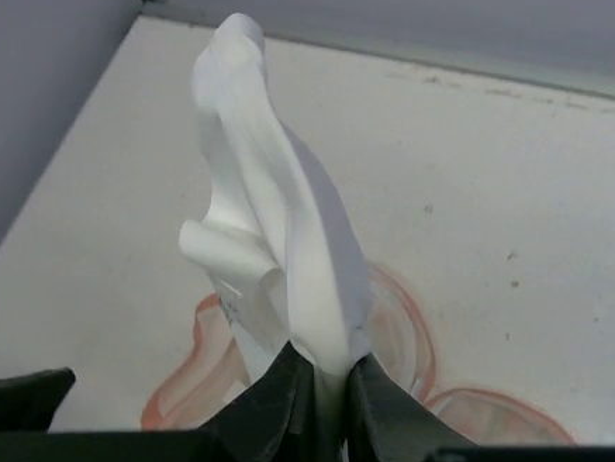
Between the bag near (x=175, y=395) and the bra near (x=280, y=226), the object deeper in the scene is the bag.
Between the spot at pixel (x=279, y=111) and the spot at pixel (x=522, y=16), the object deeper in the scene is the spot at pixel (x=279, y=111).
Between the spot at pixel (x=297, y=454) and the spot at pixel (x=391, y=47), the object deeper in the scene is the spot at pixel (x=391, y=47).
